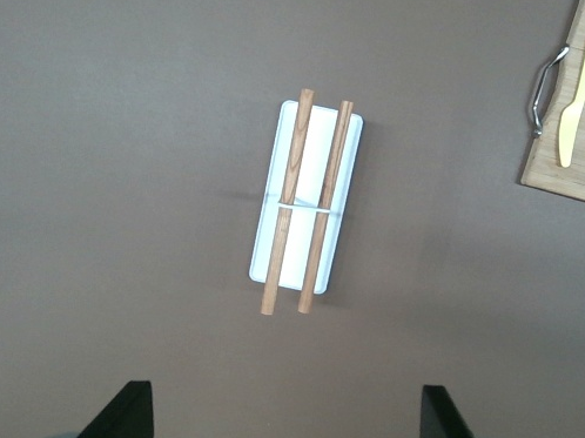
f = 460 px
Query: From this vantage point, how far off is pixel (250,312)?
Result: 62.0 centimeters.
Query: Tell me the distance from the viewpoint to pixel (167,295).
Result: 62.4 centimeters.
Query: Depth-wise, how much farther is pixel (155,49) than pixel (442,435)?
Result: 47.3 centimeters.
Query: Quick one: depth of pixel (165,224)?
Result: 61.4 centimeters.
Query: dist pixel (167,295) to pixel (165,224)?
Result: 9.6 centimeters.
